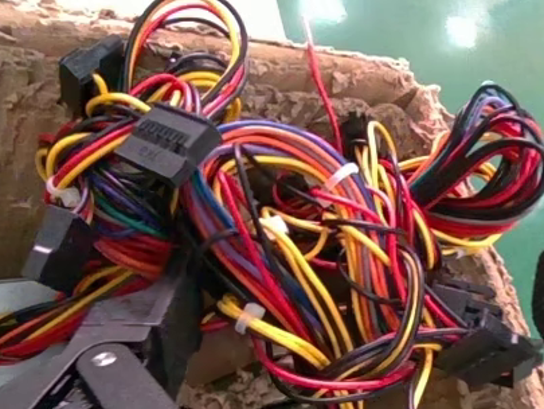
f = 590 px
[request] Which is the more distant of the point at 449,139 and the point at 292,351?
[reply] the point at 449,139
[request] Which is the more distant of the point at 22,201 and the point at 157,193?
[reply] the point at 22,201
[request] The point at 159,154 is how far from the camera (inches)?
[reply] 5.4 in
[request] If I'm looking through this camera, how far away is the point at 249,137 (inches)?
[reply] 6.0 in
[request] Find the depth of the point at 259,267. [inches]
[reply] 5.6 in
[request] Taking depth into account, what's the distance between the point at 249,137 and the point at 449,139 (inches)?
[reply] 2.7 in
